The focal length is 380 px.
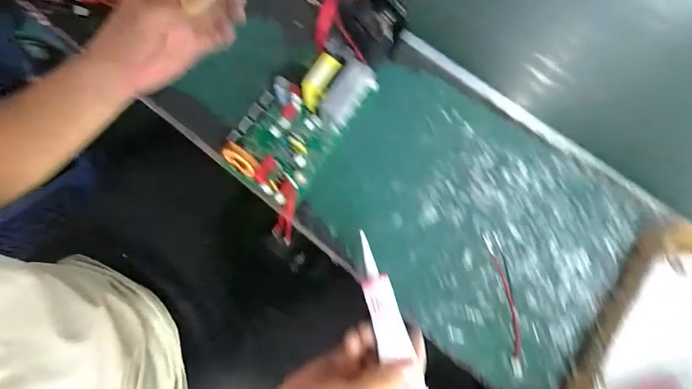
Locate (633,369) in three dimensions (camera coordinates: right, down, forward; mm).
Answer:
(298, 181, 388)

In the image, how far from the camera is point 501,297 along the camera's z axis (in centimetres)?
39.9

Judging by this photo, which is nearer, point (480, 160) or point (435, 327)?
point (435, 327)

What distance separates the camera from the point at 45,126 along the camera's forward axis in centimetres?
34.2

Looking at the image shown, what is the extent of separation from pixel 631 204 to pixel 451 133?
0.22m

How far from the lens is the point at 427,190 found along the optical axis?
43.0 centimetres

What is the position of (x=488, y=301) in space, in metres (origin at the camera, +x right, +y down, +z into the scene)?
(0.151, 0.113, 0.397)

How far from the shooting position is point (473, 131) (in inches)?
17.70

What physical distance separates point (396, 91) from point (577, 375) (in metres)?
0.36

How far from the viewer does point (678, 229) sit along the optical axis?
0.40 meters

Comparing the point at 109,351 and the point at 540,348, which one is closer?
the point at 109,351

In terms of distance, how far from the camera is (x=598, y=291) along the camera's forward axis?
0.40 m

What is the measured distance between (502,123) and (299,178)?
25.4 cm

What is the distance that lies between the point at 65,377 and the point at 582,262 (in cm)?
49.2

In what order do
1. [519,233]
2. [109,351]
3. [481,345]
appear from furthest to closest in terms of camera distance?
1. [519,233]
2. [481,345]
3. [109,351]

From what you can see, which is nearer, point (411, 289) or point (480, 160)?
point (411, 289)

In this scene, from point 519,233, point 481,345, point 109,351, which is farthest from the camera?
point 519,233

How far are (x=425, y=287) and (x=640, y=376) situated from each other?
23.4 centimetres

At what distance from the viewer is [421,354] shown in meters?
0.31

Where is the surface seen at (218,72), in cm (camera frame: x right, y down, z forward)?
(-16.7, -15.9, 48.9)

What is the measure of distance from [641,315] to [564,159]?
186 millimetres

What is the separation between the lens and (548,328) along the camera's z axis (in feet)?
1.29

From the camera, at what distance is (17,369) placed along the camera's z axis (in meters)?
0.26
